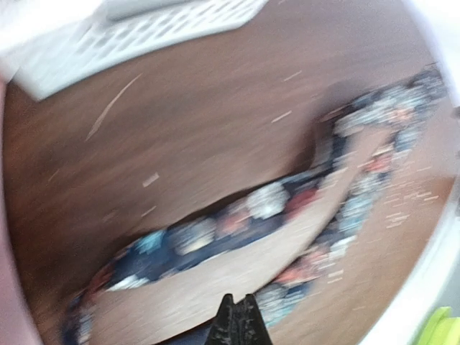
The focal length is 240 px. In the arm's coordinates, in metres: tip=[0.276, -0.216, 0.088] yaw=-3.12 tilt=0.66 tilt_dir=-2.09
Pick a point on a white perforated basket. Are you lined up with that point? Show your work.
White perforated basket: pixel (52, 61)
Where the gripper would land if lowered straight down: (198, 266)
Gap right in the picture ≈ -0.105 m
Gap up in the picture ≈ 0.122 m
Picture right, in the arm's axes = (cos(yaw), sin(yaw)) = (cos(-3.12), sin(-3.12)) = (-1.000, -0.022)
Picture up, in the arm's axes = (-sin(yaw), cos(yaw)) = (0.022, -1.000)
Move = gap right × picture right + gap up × picture up = -0.105 × (-1.000, -0.022) + 0.122 × (0.022, -1.000) = (0.108, -0.120) m
New position = tip + move = (0.276, -0.216) + (0.108, -0.120) = (0.384, -0.336) m
Distance to move = √(0.108² + (-0.120)²) = 0.161 m
Lined up (within 0.02 m)? 0.161 ≥ 0.02, so no
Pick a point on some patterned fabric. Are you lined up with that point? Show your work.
Patterned fabric: pixel (401, 107)
Where the gripper would land if lowered straight down: (198, 266)
Gap right in the picture ≈ 0.294 m
Gap up in the picture ≈ 0.188 m
Picture right, in the arm's axes = (cos(yaw), sin(yaw)) = (cos(-3.12), sin(-3.12)) = (-1.000, -0.022)
Picture up, in the arm's axes = (-sin(yaw), cos(yaw)) = (0.022, -1.000)
Move = gap right × picture right + gap up × picture up = 0.294 × (-1.000, -0.022) + 0.188 × (0.022, -1.000) = (-0.290, -0.194) m
New position = tip + move = (0.276, -0.216) + (-0.290, -0.194) = (-0.014, -0.410) m
Distance to move = √((-0.290)² + (-0.194)²) = 0.349 m
Lined up (within 0.02 m)? 0.349 ≥ 0.02, so no
